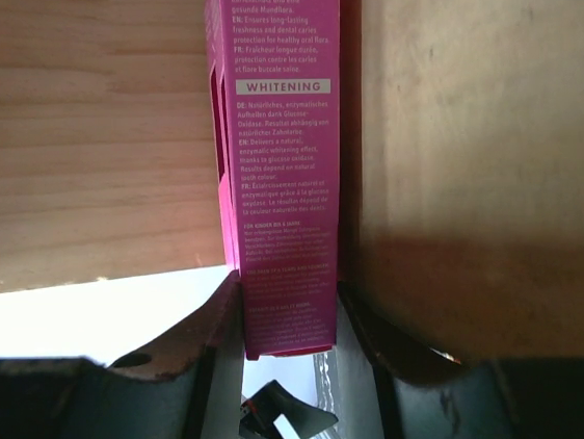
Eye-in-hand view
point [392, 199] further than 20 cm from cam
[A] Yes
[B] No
[B]
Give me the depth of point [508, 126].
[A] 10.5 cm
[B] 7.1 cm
[B]
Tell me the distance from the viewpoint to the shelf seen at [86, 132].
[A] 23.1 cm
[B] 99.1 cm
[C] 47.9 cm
[A]
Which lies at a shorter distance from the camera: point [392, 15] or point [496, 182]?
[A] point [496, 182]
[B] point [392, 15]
[A]
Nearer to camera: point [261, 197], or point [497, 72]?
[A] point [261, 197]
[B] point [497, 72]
[B]
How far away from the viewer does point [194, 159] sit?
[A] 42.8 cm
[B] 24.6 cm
[B]
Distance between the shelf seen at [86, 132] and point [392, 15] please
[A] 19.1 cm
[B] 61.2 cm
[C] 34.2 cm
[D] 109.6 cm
[A]
